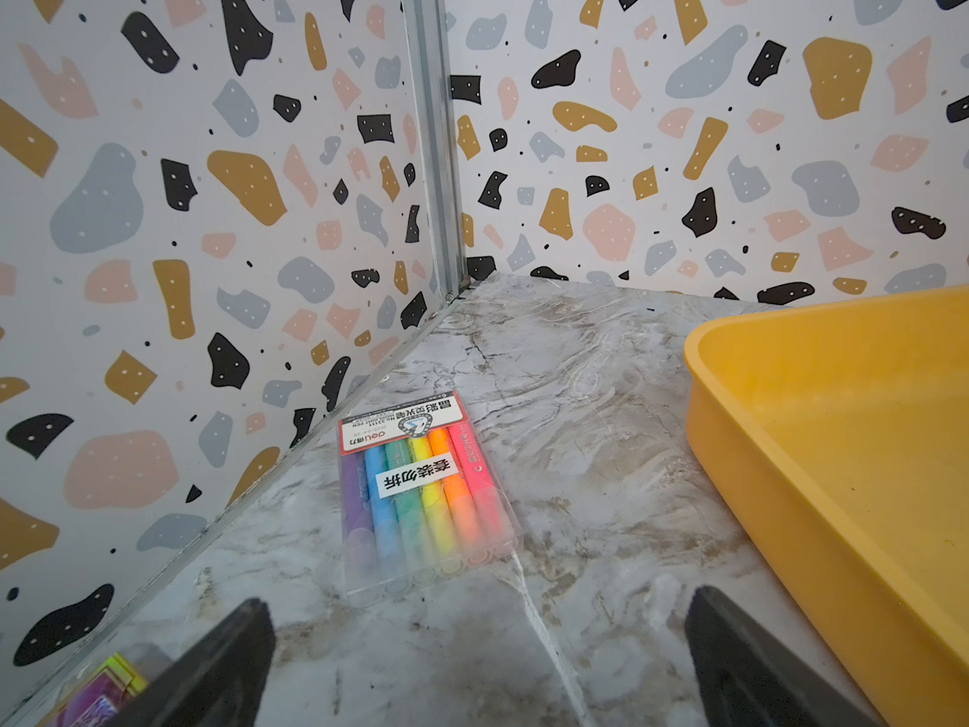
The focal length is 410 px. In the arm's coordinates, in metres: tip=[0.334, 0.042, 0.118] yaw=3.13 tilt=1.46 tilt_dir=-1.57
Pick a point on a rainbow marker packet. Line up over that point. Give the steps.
Rainbow marker packet: pixel (421, 490)
Going straight down, the gripper lands: below the picture
Offset right in the picture ≈ -0.036 m
Offset up in the picture ≈ 0.123 m
Picture right, in the arm's axes = (cos(yaw), sin(yaw)) = (cos(3.13), sin(3.13)) = (-1.000, 0.012)
Picture up, in the arm's axes = (-sin(yaw), cos(yaw)) = (-0.012, -1.000)
Move = offset right × picture right + offset up × picture up = -0.036 × (-1.000, 0.012) + 0.123 × (-0.012, -1.000) = (0.035, -0.123) m
New position = tip + move = (0.334, 0.042) + (0.035, -0.123) = (0.369, -0.081) m
Length of the move = √(0.035² + (-0.123)²) = 0.128 m
Lined up before the move (within 0.02 m)? 0.128 ≥ 0.02, so no
